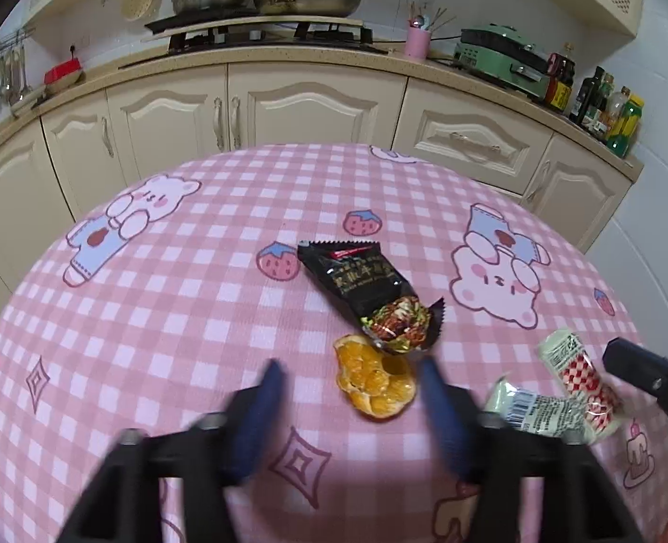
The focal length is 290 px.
Tell me how far it is between the black snack wrapper at x=367, y=281 and the orange peel at x=374, y=385. Roughly is fine.
Answer:
Approx. 54 mm.
Check whether the distance from the camera to the orange peel at x=374, y=385 exceeds 170 mm.
Answer:
No.
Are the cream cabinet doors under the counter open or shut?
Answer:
Shut
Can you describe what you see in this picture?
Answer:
Your two gripper fingers reach over a table with a pink checked cover, where a black snack packet, a piece of orange peel and two pale wrappers lie, with cream kitchen cabinets and a counter behind.
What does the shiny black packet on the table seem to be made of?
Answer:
Plastic or foil film
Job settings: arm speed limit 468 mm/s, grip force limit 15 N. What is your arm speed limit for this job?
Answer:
468 mm/s
What distance is the barcode at x=519, y=408 from the camera at? Roughly is fine.
Answer:
Approx. 108 mm.
